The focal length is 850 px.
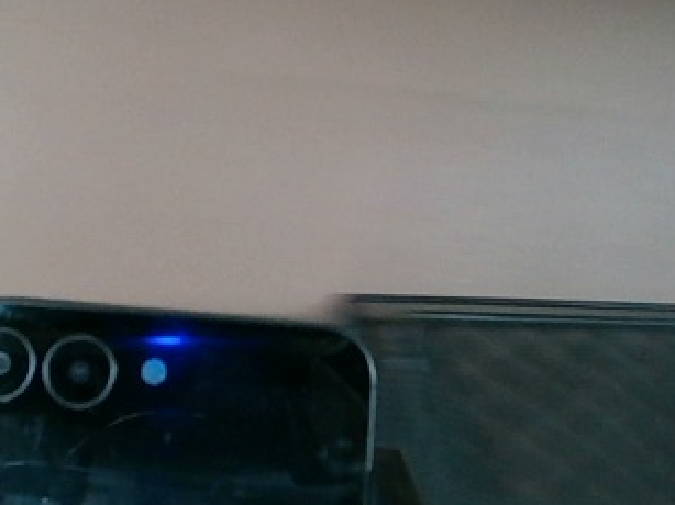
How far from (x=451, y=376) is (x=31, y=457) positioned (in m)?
0.28

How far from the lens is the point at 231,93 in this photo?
1.166 ft

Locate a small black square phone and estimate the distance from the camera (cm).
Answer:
(152, 466), 13.9 cm

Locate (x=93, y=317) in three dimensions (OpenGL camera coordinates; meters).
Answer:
(-0.041, -0.011, -0.139)

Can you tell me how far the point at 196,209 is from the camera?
1.151ft

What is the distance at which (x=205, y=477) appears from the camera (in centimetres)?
14.0

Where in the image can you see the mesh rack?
(603, 411)

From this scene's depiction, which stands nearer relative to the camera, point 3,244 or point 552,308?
point 3,244

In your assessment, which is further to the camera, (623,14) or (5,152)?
(623,14)

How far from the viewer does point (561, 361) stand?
417mm

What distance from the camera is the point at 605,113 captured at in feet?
1.40

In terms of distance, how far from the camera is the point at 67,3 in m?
0.33

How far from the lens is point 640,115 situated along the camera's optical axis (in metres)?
0.43

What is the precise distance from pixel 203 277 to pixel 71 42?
0.11 meters

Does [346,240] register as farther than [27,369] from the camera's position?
Yes

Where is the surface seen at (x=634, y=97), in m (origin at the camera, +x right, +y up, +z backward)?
(0.143, 0.077, -0.434)

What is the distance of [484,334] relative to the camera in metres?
0.40

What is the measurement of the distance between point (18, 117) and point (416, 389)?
207 mm

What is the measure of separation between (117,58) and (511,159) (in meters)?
0.19
